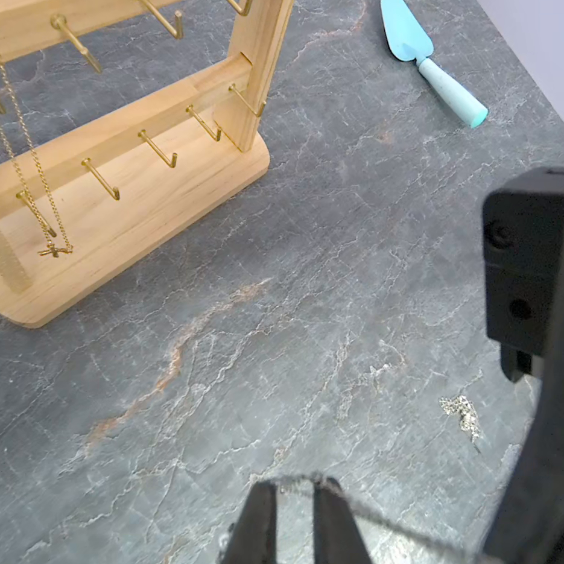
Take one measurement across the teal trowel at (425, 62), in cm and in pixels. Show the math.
Actual size ≈ 19.3 cm
Edges: (380, 4), (475, 126)
Apparent size = sqrt((475 - 380)^2 + (126 - 4)^2) = 155 px
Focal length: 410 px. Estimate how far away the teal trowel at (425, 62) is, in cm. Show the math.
Distance from the camera = focal length * actual size / apparent size = 410 * 19.3 / 155 = 51.1 cm
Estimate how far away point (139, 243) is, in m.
0.316
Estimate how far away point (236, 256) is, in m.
0.349
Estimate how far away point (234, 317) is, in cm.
32.7
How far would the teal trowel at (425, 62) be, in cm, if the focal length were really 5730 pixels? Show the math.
Distance from the camera = focal length * actual size / apparent size = 5730 * 19.3 / 155 = 713.5 cm
